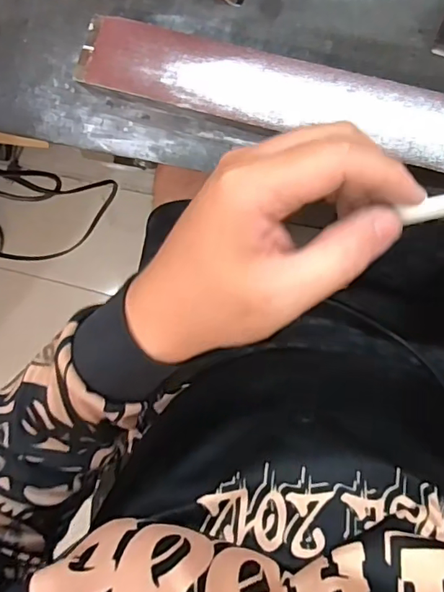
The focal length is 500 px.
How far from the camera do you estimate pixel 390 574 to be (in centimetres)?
26.0

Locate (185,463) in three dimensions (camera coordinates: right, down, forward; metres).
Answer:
(-0.021, 0.107, 0.359)

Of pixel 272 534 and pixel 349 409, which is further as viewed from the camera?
pixel 349 409

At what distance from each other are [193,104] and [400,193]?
0.568ft

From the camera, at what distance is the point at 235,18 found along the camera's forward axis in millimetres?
342

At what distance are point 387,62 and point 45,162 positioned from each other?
3.581 feet

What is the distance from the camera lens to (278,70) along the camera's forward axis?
312 mm

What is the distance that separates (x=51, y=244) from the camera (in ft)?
4.14

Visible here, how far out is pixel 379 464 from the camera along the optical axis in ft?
1.03

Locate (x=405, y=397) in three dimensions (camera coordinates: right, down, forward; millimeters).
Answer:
(146, 78, 394)

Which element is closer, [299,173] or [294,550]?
[299,173]

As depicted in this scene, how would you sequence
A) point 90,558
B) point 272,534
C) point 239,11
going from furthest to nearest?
point 239,11
point 272,534
point 90,558

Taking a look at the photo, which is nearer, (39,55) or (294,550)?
(294,550)

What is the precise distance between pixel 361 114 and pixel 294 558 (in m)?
0.26

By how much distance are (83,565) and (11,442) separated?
83 mm

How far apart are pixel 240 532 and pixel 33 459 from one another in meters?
0.12

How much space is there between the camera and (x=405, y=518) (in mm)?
288

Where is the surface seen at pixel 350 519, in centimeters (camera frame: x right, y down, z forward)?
(7.5, 12.4, 30.2)

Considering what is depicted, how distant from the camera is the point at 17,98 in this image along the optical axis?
38.7cm

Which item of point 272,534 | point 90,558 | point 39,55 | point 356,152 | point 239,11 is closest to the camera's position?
point 356,152

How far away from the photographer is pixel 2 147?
1183 millimetres

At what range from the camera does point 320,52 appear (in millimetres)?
330

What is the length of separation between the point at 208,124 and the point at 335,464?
24.2 cm
